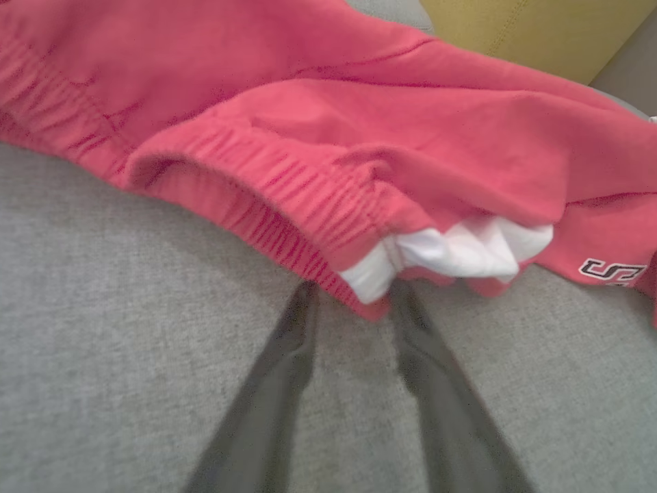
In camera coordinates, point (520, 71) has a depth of 5.1 in.
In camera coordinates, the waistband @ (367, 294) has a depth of 3.6 in.
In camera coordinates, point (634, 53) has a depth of 21.8 in.
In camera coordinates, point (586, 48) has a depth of 20.4 in.
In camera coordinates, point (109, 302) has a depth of 3.9 in.
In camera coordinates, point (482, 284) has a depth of 4.9 in.
